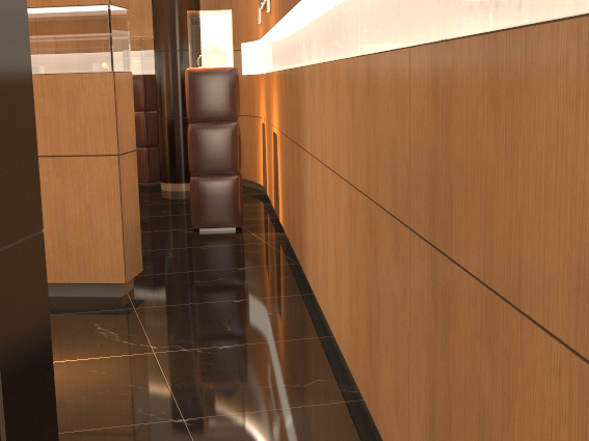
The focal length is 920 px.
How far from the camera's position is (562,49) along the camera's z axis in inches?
58.3

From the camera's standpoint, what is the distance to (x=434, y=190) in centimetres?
236

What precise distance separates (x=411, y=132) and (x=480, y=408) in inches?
35.7

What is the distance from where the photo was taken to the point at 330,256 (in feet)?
15.1

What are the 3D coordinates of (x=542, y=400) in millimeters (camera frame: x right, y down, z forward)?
(430, 312, 1604)

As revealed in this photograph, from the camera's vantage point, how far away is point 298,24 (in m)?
6.01

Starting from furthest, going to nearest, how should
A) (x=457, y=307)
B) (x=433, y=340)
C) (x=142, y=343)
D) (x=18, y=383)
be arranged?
(x=142, y=343), (x=18, y=383), (x=433, y=340), (x=457, y=307)

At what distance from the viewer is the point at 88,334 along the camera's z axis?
509cm

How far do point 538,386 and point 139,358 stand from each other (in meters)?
3.26

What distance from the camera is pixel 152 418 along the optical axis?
3776mm

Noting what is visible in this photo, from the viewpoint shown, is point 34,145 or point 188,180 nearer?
point 34,145

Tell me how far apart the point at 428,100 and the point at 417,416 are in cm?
91

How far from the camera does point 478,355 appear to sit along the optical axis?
2001mm

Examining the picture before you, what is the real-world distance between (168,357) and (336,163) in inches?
51.6

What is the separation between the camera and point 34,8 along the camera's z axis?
5.70 metres

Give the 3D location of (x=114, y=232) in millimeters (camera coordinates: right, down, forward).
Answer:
(-1153, 80, 5864)

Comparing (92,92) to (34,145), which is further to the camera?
(92,92)

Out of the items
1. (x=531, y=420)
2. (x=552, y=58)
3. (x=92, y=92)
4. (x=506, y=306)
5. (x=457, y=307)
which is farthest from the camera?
(x=92, y=92)

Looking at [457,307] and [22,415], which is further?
[22,415]

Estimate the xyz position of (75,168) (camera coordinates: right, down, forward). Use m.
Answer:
(-1.40, -0.33, 5.83)

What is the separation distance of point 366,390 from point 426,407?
108cm

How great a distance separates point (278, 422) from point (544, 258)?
2.31 meters

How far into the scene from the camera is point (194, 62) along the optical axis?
27.3ft
